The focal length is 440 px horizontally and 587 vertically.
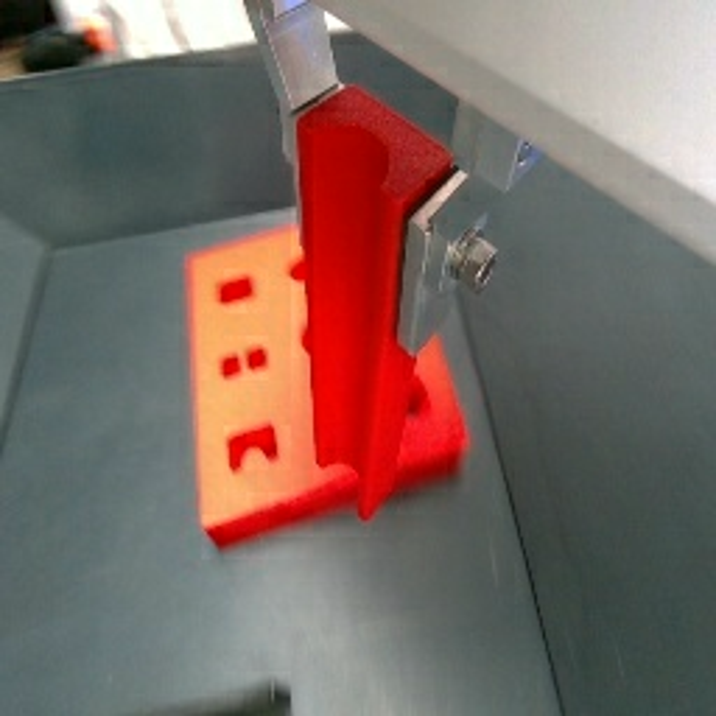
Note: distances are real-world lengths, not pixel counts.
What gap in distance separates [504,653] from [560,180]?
0.325 m

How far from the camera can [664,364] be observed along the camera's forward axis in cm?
32.0

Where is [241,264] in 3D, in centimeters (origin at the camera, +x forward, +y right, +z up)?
(46.3, -11.4, 7.5)

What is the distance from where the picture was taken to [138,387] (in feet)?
1.518

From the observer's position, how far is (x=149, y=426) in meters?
0.443

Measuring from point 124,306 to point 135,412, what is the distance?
0.372 feet

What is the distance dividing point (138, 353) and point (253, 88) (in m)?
0.251

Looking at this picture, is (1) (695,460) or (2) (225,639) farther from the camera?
(2) (225,639)

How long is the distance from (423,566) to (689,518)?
0.194 meters

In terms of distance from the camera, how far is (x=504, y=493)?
1.323 feet

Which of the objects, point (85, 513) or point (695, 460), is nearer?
point (695, 460)

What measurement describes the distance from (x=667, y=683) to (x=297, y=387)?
31.2 cm

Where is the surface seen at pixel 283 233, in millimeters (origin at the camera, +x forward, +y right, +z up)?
(479, -72, 103)

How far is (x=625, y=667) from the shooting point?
302 millimetres

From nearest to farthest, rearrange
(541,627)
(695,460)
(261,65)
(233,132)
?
(695,460), (541,627), (261,65), (233,132)

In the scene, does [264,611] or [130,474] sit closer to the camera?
[264,611]

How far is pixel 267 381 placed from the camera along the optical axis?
402 mm

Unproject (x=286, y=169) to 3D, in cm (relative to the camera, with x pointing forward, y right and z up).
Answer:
(52.7, -7.6, 17.2)

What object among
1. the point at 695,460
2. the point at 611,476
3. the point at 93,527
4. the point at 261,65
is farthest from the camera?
the point at 261,65

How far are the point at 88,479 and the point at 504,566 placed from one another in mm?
395

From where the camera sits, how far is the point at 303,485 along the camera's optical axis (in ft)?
1.184

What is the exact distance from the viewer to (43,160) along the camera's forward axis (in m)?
0.485

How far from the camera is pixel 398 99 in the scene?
499mm
